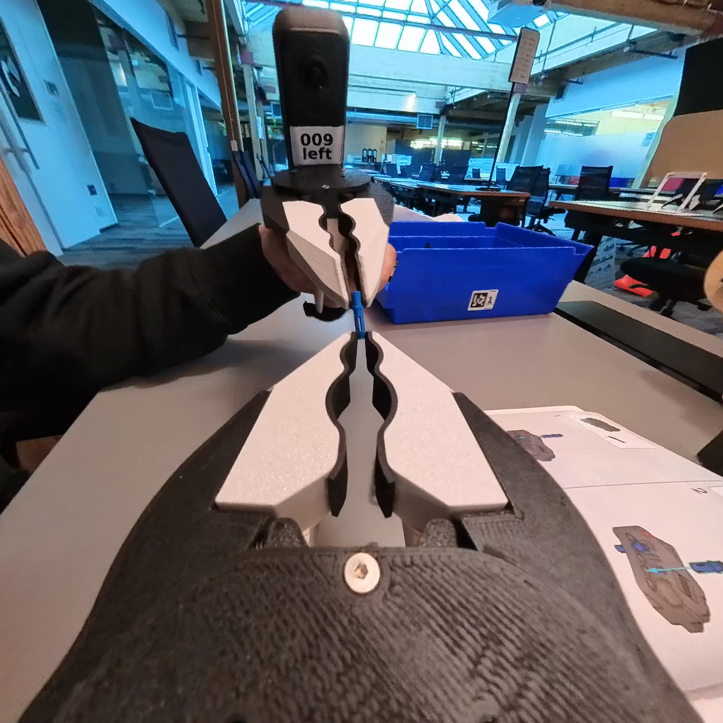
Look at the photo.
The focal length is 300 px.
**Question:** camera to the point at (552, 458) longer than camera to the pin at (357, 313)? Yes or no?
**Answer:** yes

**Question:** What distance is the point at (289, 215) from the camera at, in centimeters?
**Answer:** 18.8

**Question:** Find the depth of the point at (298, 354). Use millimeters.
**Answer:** 342

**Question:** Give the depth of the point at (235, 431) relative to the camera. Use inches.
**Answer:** 3.2

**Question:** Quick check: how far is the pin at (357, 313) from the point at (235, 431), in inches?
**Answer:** 3.5

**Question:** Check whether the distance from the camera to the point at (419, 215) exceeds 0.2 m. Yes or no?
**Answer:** yes

